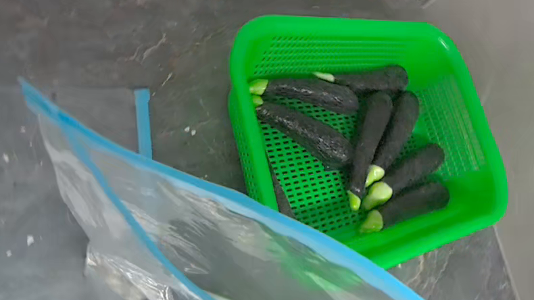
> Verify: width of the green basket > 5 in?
yes
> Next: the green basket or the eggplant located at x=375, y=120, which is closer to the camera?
the green basket
